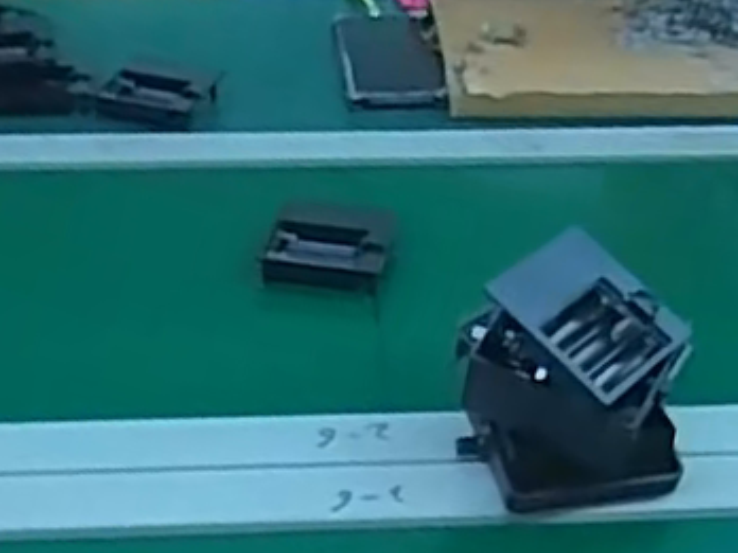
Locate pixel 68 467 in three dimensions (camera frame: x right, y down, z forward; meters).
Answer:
(-0.156, 0.099, 0.658)

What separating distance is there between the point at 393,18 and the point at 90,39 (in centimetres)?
28.1

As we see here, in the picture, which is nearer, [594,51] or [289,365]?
[594,51]

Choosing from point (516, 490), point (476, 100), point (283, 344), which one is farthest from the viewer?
point (283, 344)

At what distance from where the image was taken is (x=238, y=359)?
1.246m

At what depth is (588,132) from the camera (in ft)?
3.222

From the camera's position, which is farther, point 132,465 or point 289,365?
point 289,365

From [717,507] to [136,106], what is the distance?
22.79 inches

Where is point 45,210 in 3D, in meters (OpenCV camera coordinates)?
(-0.291, -0.059, 1.151)

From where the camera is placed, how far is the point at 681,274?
1.357 metres

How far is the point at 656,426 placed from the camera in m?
0.628

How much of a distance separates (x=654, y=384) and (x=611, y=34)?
63.6 cm

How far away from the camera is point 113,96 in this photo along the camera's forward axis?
3.345ft

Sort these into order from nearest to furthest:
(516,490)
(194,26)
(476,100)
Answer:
1. (516,490)
2. (476,100)
3. (194,26)

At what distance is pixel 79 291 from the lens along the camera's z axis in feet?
3.916

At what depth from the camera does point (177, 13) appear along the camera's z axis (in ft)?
3.760

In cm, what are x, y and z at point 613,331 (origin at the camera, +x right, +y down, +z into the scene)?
(11.8, 2.7, 61.1)

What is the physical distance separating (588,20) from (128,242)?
475 millimetres

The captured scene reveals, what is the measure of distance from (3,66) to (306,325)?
38.6 centimetres

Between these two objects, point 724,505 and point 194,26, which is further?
point 194,26

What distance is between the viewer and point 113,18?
1109mm

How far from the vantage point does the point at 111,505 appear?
0.646 metres

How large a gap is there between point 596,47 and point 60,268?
526 millimetres
